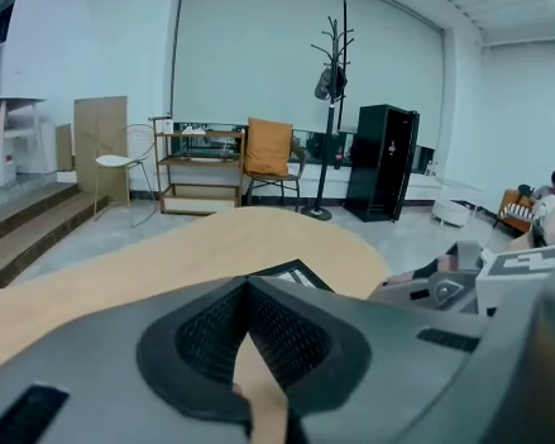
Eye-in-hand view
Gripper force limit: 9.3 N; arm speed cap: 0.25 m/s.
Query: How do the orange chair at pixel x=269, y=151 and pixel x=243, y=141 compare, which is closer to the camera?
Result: Pixel x=243, y=141
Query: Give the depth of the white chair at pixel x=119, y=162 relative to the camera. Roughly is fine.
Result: About 3 ft
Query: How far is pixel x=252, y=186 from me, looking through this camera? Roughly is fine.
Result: About 5 ft
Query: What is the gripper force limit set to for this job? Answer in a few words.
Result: 9.3 N
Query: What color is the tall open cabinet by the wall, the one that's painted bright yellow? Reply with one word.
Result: Black
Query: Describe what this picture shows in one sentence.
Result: A gripper reaches over a light wooden table in a bright room with chairs, a shelf cart, a coat stand and a dark cabinet along the far wall.
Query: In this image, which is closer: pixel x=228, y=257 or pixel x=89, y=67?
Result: Pixel x=228, y=257
